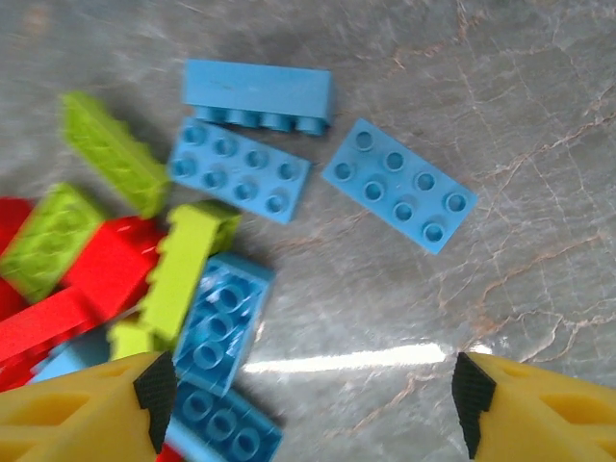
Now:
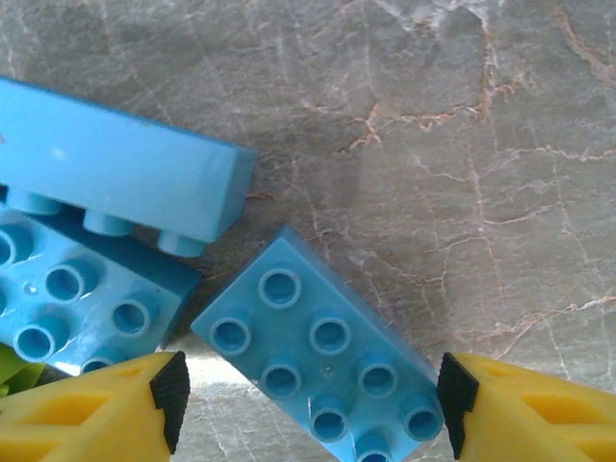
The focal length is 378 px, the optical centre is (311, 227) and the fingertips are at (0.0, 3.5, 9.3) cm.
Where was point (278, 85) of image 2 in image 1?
[343, 49]
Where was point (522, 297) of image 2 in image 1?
[510, 146]
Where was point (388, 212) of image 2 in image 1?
[415, 107]
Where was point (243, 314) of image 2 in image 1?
[347, 159]
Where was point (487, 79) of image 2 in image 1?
[461, 19]
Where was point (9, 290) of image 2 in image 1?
[226, 171]
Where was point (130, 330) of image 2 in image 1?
[287, 178]
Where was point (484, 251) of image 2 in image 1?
[479, 121]
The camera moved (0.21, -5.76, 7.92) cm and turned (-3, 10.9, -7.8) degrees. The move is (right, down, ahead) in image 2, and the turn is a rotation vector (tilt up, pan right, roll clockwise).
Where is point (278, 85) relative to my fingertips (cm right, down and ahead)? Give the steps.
Match in image 1: (343, 49)
Lens distortion: small
Corrected for the turn = (343, 49) rotated by (3, -10.9, 7.8) degrees = (297, 26)
Shift in y = 26 − 85 = -59 px
Pixels from centre = 26 − 227 = -201 px
Depth = (focal length × move down − pixels from centre × move ahead) ÷ shift = (378 × (-5.76) − (-201) × 7.92) ÷ (-59) = (-2177.28 − (-1591.92)) ÷ (-59) = -585.36 ÷ (-59) = 9.9 cm
Right of the camera = (x − centre x) × depth ÷ focal length = (278 − 311) × 9.9 ÷ 378 = -0.9 cm
Down from the camera = (y − centre y) × depth ÷ focal length = (85 − 227) × 9.9 ÷ 378 = -3.7 cm
From the fingertips = (right, down, depth) − fingertips = (-0.9, -3.7, 9.9) − (0.0, 3.5, 9.3) = (-0.9, -7.2, 0.6) cm
Would closing now pinch that exact spot? no
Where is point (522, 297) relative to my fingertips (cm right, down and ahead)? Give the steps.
Match in image 1: (510, 146)
Lens distortion: small
Corrected for the turn = (510, 146) rotated by (3, -10.9, 7.8) degrees = (437, 154)
Shift in y = 154 − 297 = -143 px
Pixels from centre = 154 − 227 = -73 px
Depth = (focal length × move down − pixels from centre × move ahead) ÷ shift = (378 × (-5.76) − (-73) × 7.92) ÷ (-143) = (-2177.28 − (-578.16)) ÷ (-143) = -1599.12 ÷ (-143) = 11.2 cm
Right of the camera = (x − centre x) × depth ÷ focal length = (522 − 311) × 11.2 ÷ 378 = 6.3 cm
Down from the camera = (y − centre y) × depth ÷ focal length = (297 − 227) × 11.2 ÷ 378 = 2.1 cm
From the fingertips = (right, down, depth) − fingertips = (6.3, 2.1, 11.2) − (0.0, 3.5, 9.3) = (6.3, -1.4, 1.9) cm
Would closing now pinch that exact spot? no
